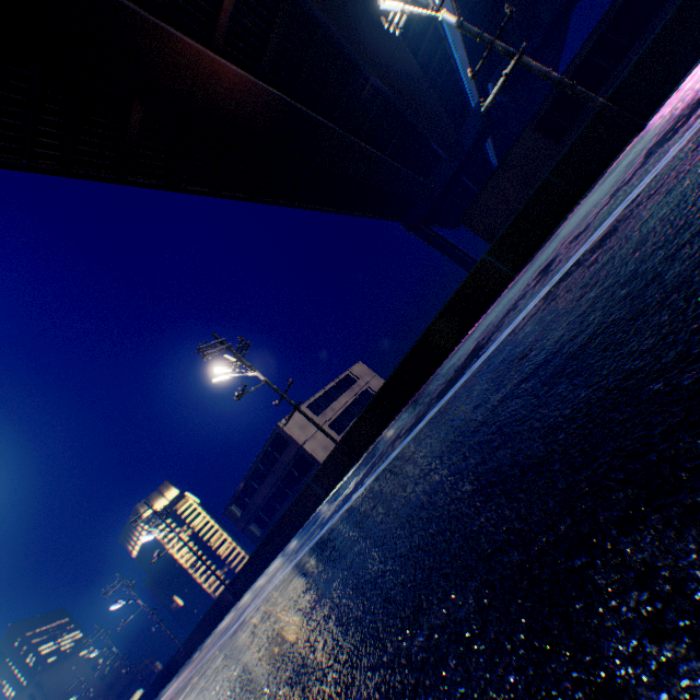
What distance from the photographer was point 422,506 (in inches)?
111

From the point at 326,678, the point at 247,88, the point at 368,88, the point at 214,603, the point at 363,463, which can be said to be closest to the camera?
the point at 326,678

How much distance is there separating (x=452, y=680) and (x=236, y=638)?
9496 mm

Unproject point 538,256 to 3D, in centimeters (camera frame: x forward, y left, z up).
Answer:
(998, -538, 267)

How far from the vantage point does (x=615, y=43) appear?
1734cm

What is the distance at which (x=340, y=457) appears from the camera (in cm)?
1736

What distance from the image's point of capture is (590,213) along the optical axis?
670 centimetres

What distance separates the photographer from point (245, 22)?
1354cm

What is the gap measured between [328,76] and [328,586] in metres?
23.0

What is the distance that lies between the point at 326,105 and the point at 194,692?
25.2m

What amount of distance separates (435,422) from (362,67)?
22223 mm

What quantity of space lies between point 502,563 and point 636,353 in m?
1.13

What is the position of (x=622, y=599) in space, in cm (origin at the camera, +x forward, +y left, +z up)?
(87, -68, -62)

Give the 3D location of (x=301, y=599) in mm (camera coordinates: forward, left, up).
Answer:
(4559, 634, -3255)

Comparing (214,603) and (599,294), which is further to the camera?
(214,603)

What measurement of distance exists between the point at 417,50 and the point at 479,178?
42.7 m

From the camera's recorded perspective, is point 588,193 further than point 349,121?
No

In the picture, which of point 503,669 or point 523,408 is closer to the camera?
point 503,669

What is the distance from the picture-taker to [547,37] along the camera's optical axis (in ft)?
121

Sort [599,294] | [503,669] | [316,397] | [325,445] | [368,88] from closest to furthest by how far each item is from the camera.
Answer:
1. [503,669]
2. [599,294]
3. [368,88]
4. [325,445]
5. [316,397]

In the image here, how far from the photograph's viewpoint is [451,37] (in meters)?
31.2

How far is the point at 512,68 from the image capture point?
10.3m

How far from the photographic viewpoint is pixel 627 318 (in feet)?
6.50
